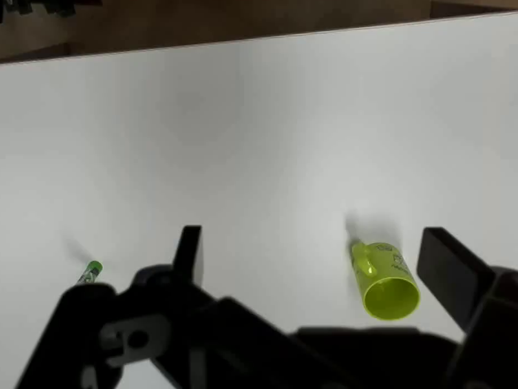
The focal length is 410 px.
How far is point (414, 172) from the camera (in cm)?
62.5
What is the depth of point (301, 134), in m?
0.613
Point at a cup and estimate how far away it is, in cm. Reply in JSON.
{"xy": [383, 276], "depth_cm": 60.4}
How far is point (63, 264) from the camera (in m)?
0.764
